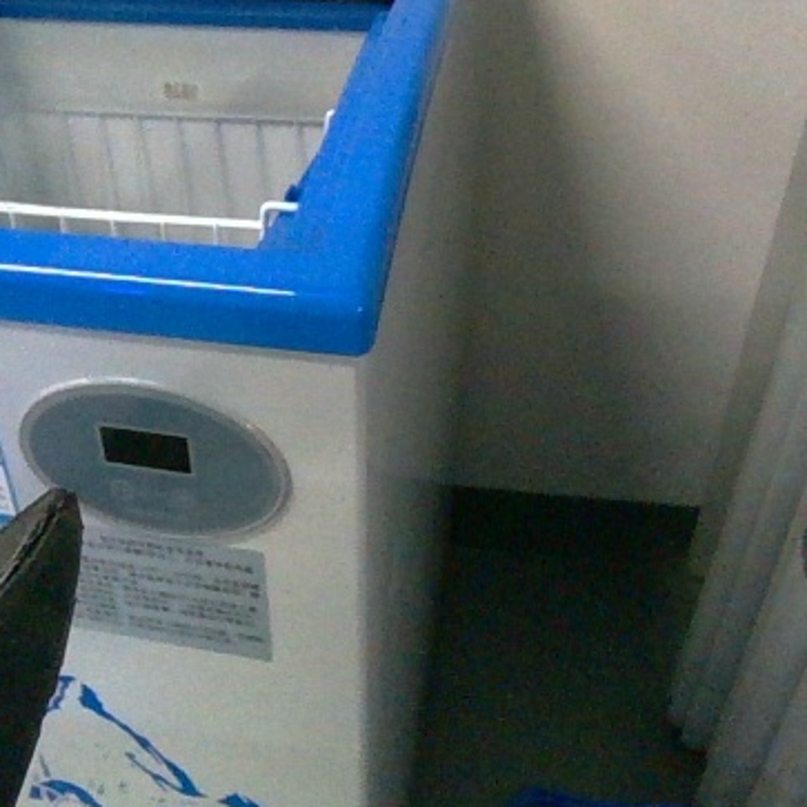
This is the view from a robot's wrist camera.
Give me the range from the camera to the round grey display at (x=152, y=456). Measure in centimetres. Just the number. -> 35.7
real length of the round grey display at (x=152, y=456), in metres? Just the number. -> 0.105
